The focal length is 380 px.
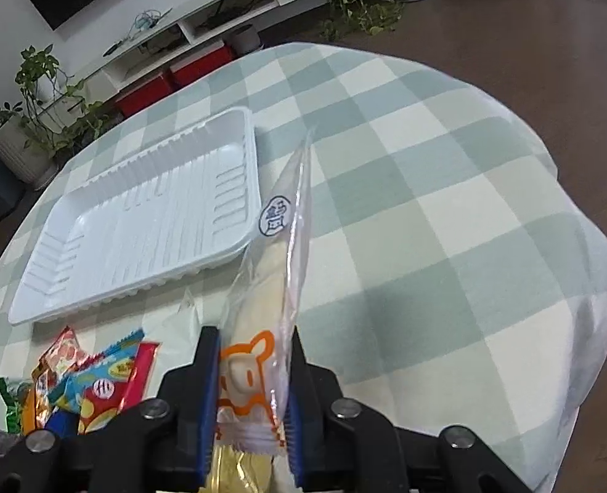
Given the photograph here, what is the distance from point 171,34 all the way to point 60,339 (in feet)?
6.766

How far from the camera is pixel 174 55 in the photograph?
175.1cm

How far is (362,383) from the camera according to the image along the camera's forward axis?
0.598 feet

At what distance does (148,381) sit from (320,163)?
0.210m

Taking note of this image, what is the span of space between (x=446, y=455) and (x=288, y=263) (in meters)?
0.073

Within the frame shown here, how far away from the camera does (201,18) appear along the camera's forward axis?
1.734 m

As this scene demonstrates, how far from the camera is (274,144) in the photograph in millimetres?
347

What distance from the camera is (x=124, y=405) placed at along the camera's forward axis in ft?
0.556

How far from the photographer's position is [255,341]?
0.105 meters

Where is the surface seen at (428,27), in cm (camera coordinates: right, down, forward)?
(60.0, -97.2, 143.4)

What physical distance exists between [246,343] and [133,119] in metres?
0.547

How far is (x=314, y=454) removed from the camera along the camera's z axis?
7.2 cm

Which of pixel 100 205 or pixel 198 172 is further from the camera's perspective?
pixel 100 205

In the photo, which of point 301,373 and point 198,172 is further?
point 198,172

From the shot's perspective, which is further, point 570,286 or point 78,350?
point 78,350

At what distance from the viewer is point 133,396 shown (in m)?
0.174

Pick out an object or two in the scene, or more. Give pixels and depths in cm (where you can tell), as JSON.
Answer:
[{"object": "clear pastry packet", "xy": [277, 258]}, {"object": "white ribbed tray", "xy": [146, 220], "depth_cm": 34.5}, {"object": "round table", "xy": [430, 208], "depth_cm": 23.5}]

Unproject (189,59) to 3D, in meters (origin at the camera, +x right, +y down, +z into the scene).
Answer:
(-0.598, -1.038, 1.828)
